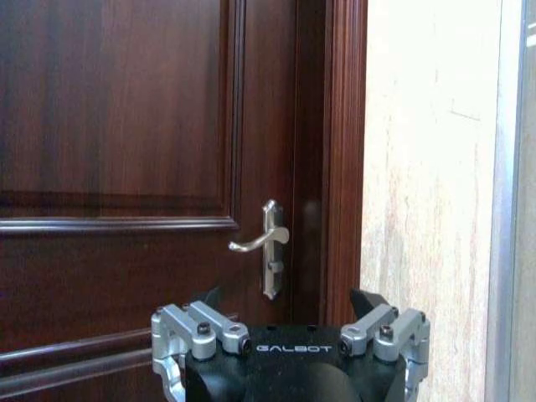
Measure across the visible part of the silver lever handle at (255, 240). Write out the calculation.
Physical size: about 11.4 cm
Endpoints: (228, 247), (288, 233)
Size in pixels = sqrt((288 - 228)^2 + (247 - 233)^2) = 62 px
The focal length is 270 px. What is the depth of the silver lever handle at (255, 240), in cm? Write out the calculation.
Depth = focal length * physical size / size in pixels = 270 * 11.4 / 62 = 49.6 cm
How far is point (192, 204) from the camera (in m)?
0.475
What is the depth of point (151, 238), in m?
0.445
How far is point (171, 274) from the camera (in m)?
0.460
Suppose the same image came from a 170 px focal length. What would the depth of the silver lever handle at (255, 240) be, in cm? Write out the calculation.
Depth = focal length * physical size / size in pixels = 170 * 11.4 / 62 = 31.3 cm
